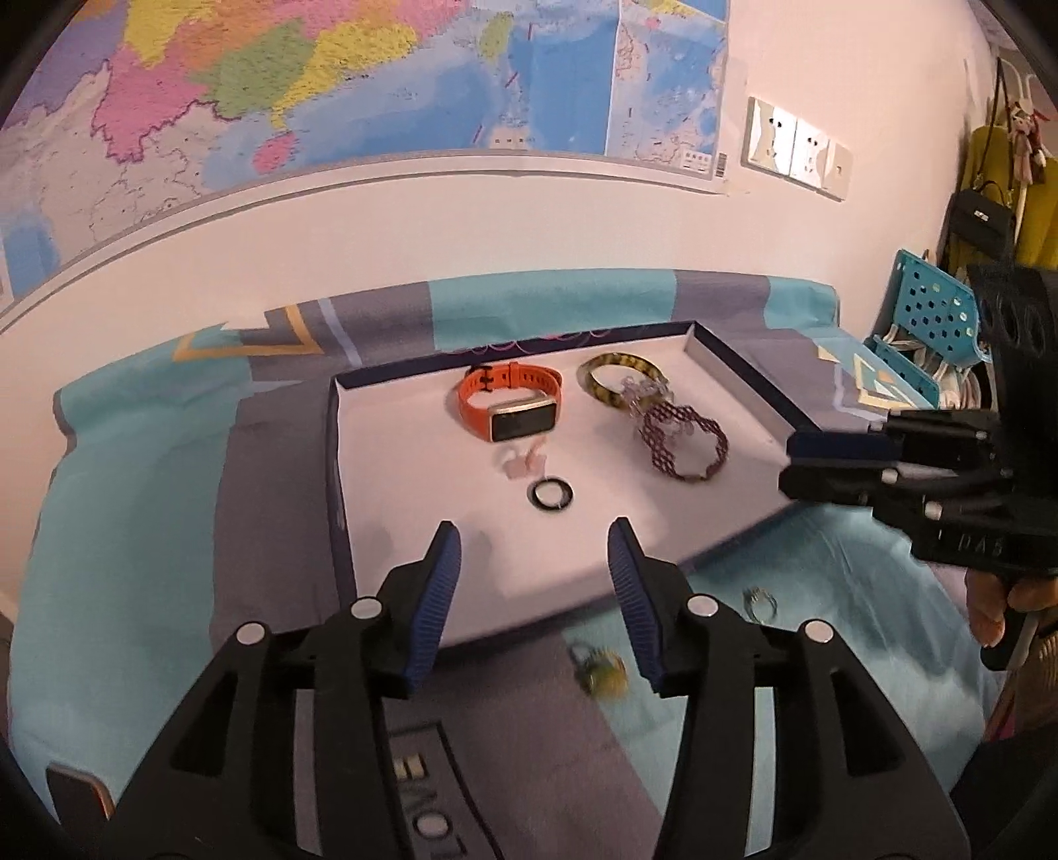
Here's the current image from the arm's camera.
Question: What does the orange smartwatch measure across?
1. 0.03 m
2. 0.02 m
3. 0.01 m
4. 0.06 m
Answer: 4. 0.06 m

